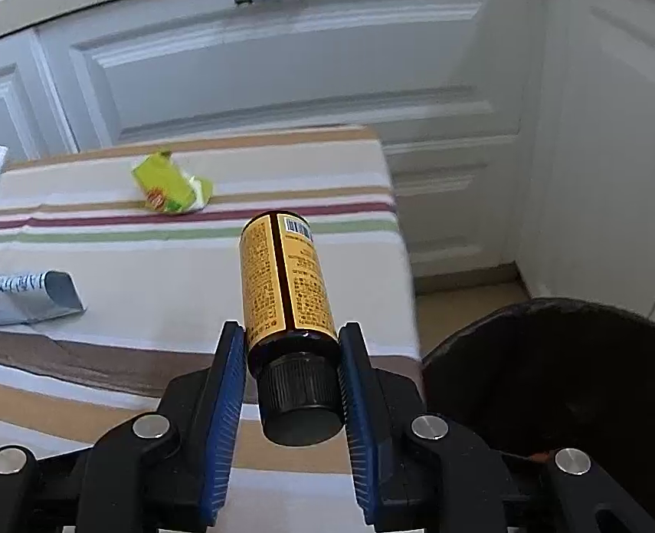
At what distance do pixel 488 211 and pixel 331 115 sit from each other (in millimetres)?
372

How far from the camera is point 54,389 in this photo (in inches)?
8.46

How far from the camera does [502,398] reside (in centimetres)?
35.7

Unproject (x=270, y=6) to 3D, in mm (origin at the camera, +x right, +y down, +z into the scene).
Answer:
(-78, -370, 599)

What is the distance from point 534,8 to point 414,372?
0.664m

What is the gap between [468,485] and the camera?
0.066 meters

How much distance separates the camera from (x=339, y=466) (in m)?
0.180

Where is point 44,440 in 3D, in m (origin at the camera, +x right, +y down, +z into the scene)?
(-0.136, 0.090, 0.192)

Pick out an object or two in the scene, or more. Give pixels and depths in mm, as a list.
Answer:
- crumpled glossy green wrapper (170, 185): 319 mm
- black bin (637, 402): 308 mm
- tablecloth (155, 279): 276 mm
- yellow-labelled bottle (285, 279): 121 mm

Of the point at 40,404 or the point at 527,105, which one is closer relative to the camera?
the point at 40,404

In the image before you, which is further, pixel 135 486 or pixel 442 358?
pixel 442 358

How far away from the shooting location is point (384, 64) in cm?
67.3

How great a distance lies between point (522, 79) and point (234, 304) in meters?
0.668

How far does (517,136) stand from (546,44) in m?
0.178

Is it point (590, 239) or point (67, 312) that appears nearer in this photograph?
point (67, 312)

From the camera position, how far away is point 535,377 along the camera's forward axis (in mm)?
346

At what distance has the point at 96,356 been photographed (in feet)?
0.760

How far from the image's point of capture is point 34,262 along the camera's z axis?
0.299m
